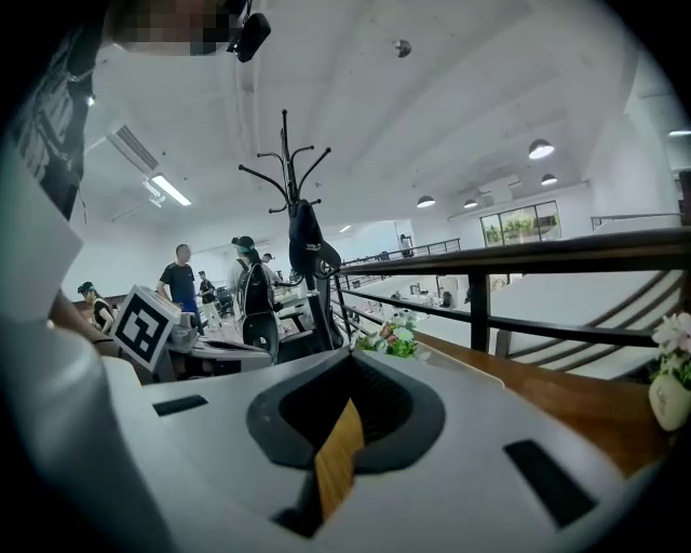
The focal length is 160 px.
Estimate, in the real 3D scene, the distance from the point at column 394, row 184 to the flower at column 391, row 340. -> 5332 mm.
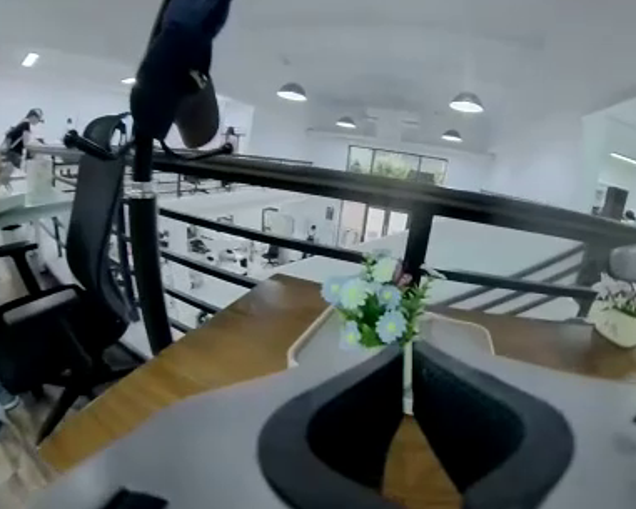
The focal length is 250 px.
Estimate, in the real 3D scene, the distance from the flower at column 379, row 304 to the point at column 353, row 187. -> 420 mm.
